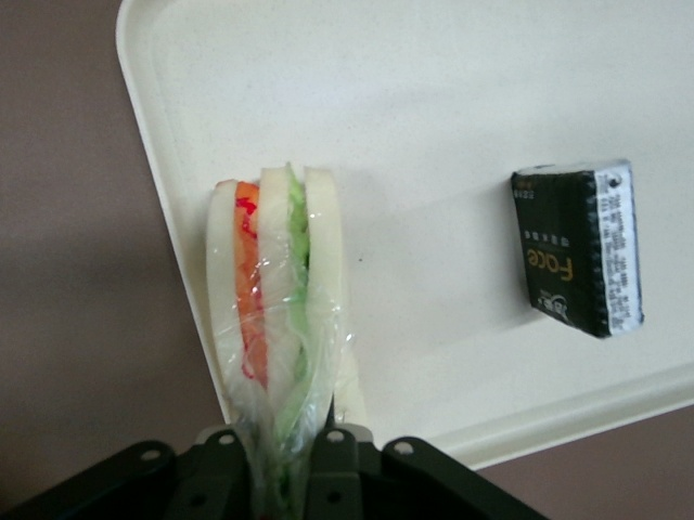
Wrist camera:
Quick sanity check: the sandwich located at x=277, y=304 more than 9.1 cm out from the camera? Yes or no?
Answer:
yes
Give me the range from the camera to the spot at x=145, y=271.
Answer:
20.0 cm
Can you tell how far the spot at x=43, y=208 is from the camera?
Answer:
18.7 cm
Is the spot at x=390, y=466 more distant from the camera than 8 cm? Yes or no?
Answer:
yes
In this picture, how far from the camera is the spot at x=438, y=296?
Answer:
22.6 cm
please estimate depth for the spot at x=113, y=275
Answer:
19.7 cm
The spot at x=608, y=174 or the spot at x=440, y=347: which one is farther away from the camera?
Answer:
the spot at x=440, y=347
